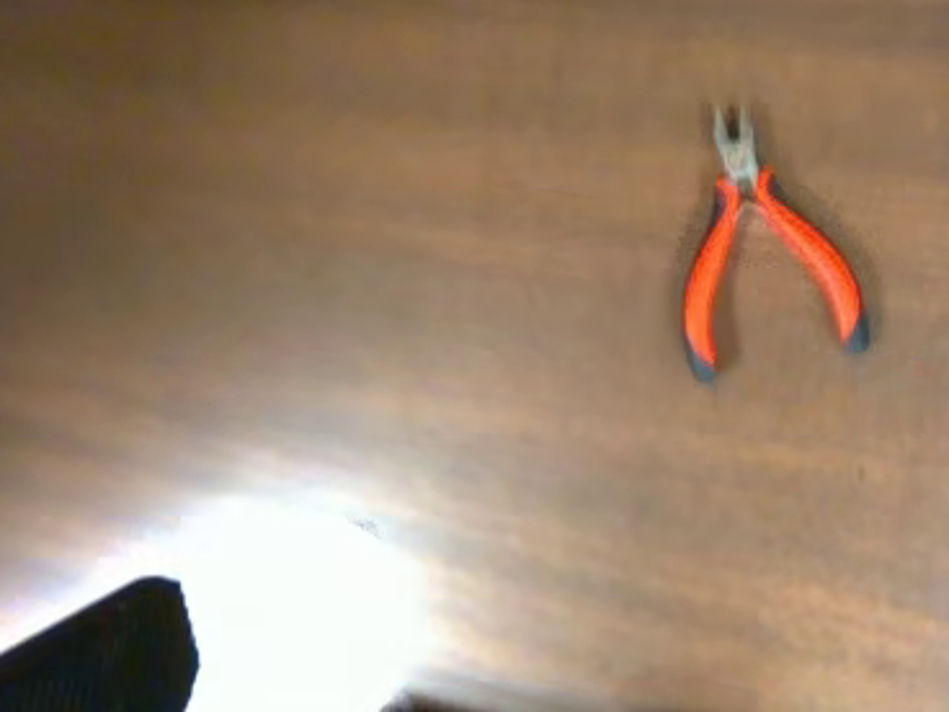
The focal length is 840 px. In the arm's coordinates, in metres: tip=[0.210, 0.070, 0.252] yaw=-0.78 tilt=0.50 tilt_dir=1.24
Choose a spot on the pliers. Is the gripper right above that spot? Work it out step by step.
Pliers: at (743, 187)
Going straight down, the gripper lands at: (735, 398)
Error right in the picture ≈ 0.003 m
Error up in the picture ≈ 0.086 m
Picture right, in the arm's axes = (cos(yaw), sin(yaw)) = (cos(-0.78), sin(-0.78)) = (0.711, -0.703)
Picture up, in the arm's axes = (-sin(yaw), cos(yaw)) = (0.703, 0.711)
Move = error right × picture right + error up × picture up = 0.003 × (0.711, -0.703) + 0.086 × (0.703, 0.711) = (0.063, 0.059) m
New position = tip + move = (0.210, 0.070) + (0.063, 0.059) = (0.273, 0.129) m
Distance to move = √(0.063² + 0.059²) = 0.086 m
Lined up (within 0.02 m)? 0.086 ≥ 0.02, so no
